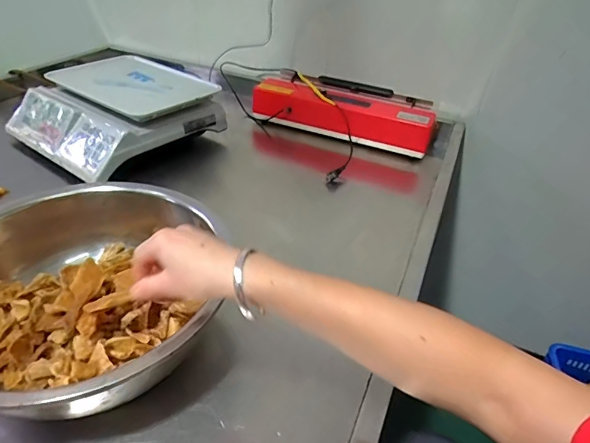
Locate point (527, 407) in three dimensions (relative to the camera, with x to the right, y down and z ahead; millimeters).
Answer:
(157, 125, 289)

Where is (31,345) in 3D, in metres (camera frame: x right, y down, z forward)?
(-0.306, 0.143, 0.497)

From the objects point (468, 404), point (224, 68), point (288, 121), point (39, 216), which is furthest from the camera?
point (224, 68)

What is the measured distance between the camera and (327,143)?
3.330 ft

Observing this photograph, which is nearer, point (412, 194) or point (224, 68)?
point (412, 194)

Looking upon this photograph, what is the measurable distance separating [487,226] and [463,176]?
0.185 metres

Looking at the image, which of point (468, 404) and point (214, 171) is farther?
point (214, 171)

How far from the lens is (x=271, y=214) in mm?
1137

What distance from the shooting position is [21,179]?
846 mm

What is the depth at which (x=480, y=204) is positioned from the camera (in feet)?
4.162

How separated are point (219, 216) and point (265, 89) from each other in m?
0.342

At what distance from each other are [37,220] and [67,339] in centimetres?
20.8

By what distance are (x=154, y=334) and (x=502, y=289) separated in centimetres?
119.8

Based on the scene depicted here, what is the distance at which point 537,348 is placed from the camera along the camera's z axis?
140.6 cm

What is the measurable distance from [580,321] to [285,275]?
127.9 centimetres

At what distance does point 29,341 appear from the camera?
495mm

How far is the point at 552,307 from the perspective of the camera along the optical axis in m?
1.305

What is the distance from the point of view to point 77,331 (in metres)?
0.482

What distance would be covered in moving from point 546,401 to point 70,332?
0.463 meters

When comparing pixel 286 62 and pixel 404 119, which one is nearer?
pixel 404 119

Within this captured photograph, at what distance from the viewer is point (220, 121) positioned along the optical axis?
979 millimetres

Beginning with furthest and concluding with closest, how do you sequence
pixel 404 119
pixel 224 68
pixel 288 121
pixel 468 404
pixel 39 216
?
pixel 224 68 > pixel 288 121 > pixel 404 119 > pixel 39 216 > pixel 468 404

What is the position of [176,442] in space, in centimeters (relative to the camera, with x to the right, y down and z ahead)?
(-12.4, 23.1, 44.9)
